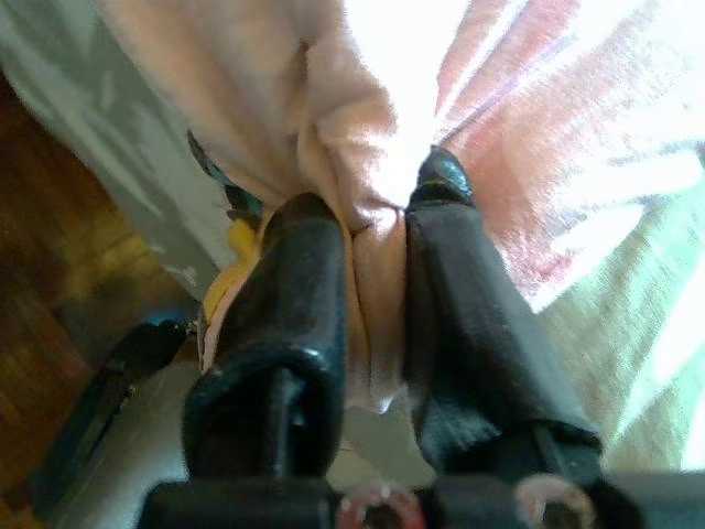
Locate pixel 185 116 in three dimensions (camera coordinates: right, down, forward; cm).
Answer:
(-3.5, -3.1, 9.2)

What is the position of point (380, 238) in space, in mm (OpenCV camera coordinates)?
(5, -4, 71)

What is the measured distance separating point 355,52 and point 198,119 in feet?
0.138

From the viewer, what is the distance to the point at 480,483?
0.199 ft

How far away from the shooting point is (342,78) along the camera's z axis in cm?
6.7

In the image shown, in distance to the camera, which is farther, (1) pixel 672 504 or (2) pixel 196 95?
(2) pixel 196 95

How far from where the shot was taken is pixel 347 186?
0.070 meters

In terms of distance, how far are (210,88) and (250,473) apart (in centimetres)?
7.1

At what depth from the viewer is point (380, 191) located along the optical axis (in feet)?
0.229

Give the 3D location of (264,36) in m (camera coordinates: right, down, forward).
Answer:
(-0.015, -0.039, 0.076)

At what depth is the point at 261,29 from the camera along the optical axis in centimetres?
7.5

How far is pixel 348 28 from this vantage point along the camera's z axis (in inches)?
2.45

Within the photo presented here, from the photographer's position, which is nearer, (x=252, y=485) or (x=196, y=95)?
(x=252, y=485)

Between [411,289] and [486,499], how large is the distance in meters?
0.031

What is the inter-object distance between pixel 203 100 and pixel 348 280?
0.051 m

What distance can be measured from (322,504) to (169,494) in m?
0.020

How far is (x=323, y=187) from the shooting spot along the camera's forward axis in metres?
0.074

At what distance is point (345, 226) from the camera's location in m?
0.073

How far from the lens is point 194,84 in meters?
0.089
